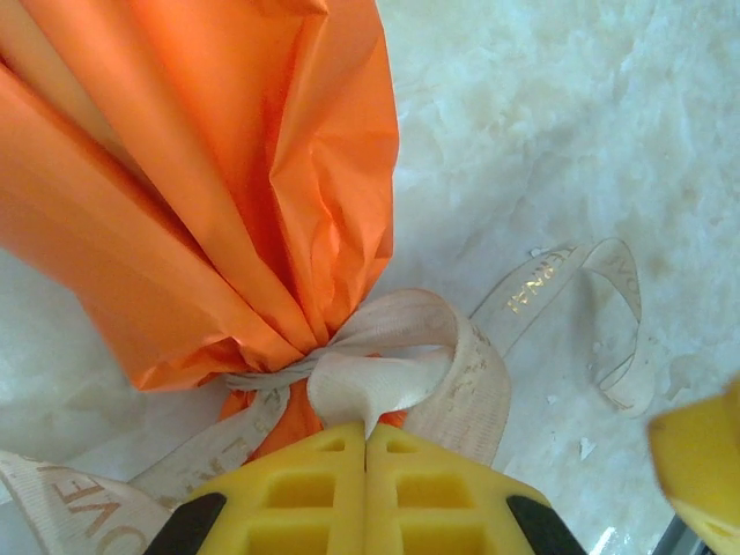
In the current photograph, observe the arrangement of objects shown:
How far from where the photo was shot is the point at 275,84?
0.370ft

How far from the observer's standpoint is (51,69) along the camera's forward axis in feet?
0.283

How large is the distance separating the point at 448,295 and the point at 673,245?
20.7cm

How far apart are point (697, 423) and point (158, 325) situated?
0.381 feet

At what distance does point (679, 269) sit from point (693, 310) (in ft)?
0.112

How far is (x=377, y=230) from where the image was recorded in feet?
0.436

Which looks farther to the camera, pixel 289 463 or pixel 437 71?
pixel 437 71

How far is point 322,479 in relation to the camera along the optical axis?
0.234ft

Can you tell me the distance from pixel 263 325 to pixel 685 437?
0.302 feet

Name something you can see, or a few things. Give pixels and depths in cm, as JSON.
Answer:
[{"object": "knot", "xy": [323, 372], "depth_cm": 9.1}]

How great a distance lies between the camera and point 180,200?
97 mm

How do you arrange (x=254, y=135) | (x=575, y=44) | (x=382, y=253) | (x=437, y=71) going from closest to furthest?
(x=254, y=135) → (x=382, y=253) → (x=437, y=71) → (x=575, y=44)

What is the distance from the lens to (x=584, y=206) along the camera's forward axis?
26.2 cm

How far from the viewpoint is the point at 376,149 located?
0.449ft

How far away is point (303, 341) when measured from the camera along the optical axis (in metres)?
0.123

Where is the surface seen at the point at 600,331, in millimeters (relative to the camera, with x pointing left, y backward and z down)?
(-140, -267, 29)

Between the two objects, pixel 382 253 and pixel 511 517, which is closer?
pixel 511 517

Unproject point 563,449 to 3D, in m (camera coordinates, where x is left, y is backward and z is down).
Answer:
(-0.110, -0.247, 0.092)
